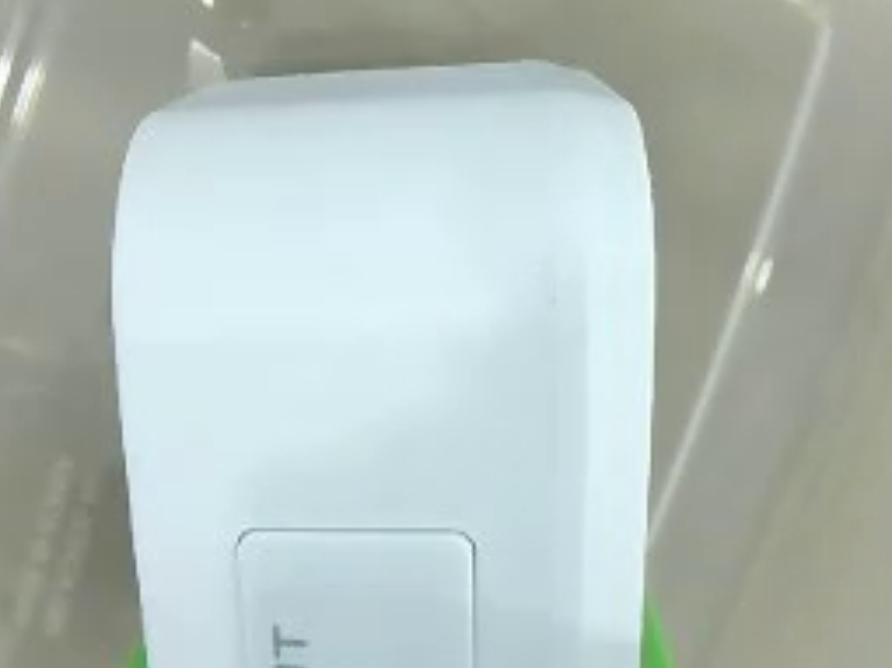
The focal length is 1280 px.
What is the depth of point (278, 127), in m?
0.099
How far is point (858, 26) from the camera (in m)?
0.186
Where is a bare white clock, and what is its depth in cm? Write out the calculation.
Position in the image: (383, 361)
Edge pixels: (134, 557), (641, 557)
Apparent span = 641 - 134 = 507 px
True span ≈ 4.1 cm
Depth = focal length · true span / apparent span = 1280 · 4.1 / 507 = 10.4 cm
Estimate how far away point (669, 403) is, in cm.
19.8
